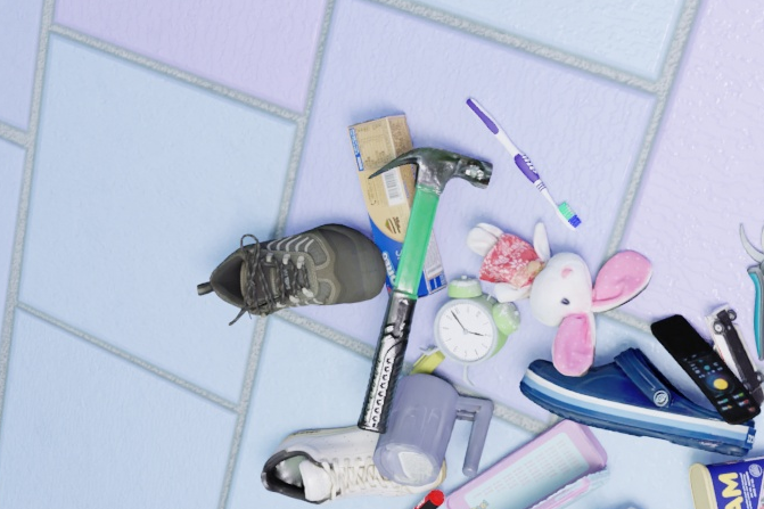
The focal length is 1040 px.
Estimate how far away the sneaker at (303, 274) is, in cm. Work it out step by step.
Edge pixels: (196, 287), (382, 255)
Physical size across the line of sight ≈ 21.6 cm
Size in pixels = √((382 − 196)² + (287 − 255)²) = 189 px
Depth = focal length × physical size / size in pixels = 1040 × 21.6 / 189 = 118.9 cm
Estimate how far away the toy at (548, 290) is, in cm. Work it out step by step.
Edge pixels: (476, 224), (603, 312)
Physical size across the line of sight ≈ 16.6 cm
Size in pixels = √((603 − 476)² + (312 − 224)²) = 155 px
Depth = focal length × physical size / size in pixels = 1040 × 16.6 / 155 = 111.4 cm
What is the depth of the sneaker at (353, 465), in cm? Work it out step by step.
Edge pixels: (261, 478), (443, 464)
Physical size across the line of sight ≈ 22.2 cm
Size in pixels = √((443 − 261)² + (478 − 464)²) = 183 px
Depth = focal length × physical size / size in pixels = 1040 × 22.2 / 183 = 126.2 cm
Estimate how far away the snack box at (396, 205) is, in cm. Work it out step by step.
Edge pixels: (375, 118), (419, 298)
Physical size across the line of sight ≈ 21.1 cm
Size in pixels = √((419 − 375)² + (298 − 118)²) = 185 px
Depth = focal length × physical size / size in pixels = 1040 × 21.1 / 185 = 118.6 cm
